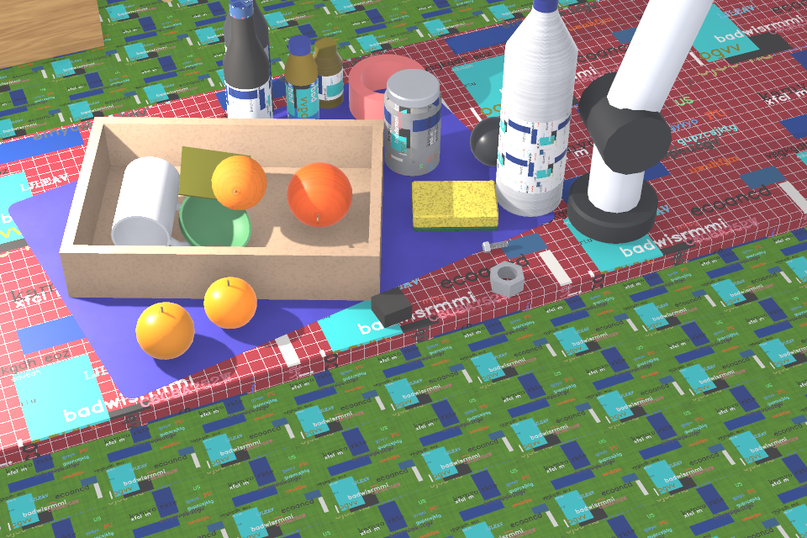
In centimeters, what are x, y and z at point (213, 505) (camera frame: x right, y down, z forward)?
(-30.3, 37.9, 229.4)

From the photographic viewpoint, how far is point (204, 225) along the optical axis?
5.953 feet

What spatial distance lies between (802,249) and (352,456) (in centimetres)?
98.4

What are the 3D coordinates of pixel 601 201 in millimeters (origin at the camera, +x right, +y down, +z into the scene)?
(251, -86, 1815)

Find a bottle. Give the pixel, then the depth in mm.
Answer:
(535, 113), 1746 mm

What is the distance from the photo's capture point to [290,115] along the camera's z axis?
196.9cm

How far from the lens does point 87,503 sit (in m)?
2.294

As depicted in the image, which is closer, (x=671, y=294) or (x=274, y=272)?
(x=274, y=272)

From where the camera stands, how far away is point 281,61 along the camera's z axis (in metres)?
3.154

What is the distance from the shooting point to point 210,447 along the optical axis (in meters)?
2.379

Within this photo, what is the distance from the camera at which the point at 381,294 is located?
1.729 meters

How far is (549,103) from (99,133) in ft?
1.920

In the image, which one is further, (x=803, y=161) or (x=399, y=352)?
(x=399, y=352)

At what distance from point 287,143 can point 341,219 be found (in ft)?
0.442

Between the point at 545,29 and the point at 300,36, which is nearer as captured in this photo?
the point at 545,29

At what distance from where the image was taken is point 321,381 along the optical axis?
97.85 inches

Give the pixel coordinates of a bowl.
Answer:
[213,224]

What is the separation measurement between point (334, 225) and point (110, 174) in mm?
319

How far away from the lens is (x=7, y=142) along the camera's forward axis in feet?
6.448
